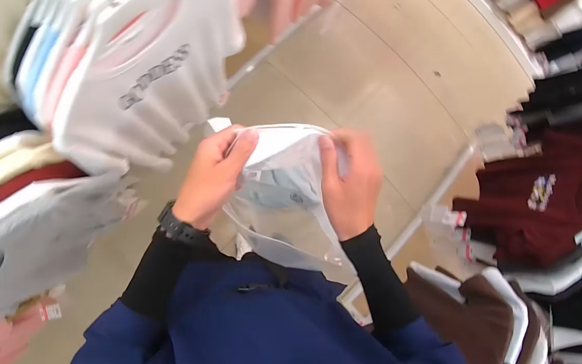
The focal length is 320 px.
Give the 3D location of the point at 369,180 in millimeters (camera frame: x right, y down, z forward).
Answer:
(87, -4, 346)

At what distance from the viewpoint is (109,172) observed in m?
0.533

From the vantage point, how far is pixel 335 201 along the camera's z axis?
0.351 metres

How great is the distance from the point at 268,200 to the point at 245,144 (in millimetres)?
360

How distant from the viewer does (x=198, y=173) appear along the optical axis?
330 mm

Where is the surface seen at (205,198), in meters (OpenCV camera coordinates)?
(-0.089, 0.017, 0.322)

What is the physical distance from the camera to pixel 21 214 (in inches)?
13.57

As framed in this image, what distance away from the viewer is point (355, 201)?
34.8cm

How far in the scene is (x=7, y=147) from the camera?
0.374m

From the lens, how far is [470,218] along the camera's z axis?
2.991ft

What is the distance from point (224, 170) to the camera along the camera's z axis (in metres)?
0.331

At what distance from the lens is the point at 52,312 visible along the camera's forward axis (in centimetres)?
74.0

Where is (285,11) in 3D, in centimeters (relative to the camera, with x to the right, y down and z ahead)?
(0.6, -50.6, 83.8)
